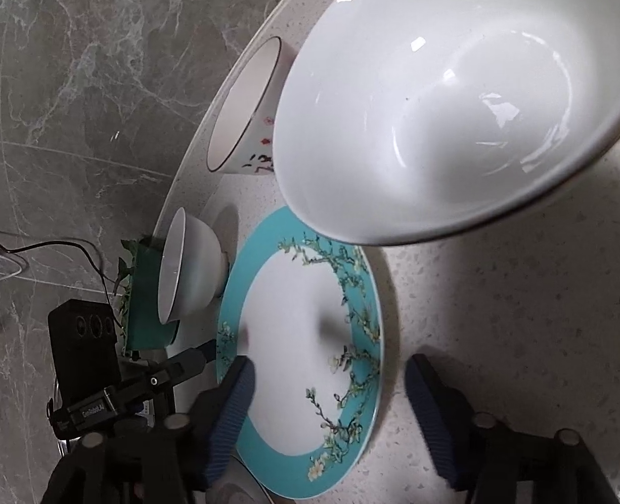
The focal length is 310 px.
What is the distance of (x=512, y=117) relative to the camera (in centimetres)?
10.2

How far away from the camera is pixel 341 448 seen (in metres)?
0.13

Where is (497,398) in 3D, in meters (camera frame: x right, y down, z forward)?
(0.068, 0.052, 0.088)

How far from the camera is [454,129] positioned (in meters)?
0.13

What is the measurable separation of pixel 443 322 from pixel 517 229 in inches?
1.89

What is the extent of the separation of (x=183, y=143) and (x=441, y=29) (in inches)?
13.03

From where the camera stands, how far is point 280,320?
211 mm

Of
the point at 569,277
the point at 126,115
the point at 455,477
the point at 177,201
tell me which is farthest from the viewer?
the point at 177,201

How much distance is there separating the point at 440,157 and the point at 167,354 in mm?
562

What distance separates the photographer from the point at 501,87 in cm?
10.6

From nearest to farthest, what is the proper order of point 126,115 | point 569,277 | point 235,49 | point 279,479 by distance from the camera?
point 569,277, point 279,479, point 235,49, point 126,115

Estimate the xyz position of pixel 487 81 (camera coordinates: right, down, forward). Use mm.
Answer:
(82, -84, 113)

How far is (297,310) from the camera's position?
0.652 feet

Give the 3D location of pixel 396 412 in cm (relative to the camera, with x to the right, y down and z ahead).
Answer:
(3.9, 7.2, 12.1)

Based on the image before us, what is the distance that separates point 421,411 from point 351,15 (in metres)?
0.18

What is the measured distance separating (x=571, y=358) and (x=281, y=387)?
0.575 ft

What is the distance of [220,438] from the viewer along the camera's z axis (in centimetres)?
7.7

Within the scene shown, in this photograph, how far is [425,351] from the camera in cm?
11.9

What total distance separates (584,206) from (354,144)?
0.11m

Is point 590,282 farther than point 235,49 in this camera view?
No

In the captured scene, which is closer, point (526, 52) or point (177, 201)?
point (526, 52)

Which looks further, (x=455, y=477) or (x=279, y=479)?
(x=279, y=479)

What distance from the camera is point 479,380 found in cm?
9.6
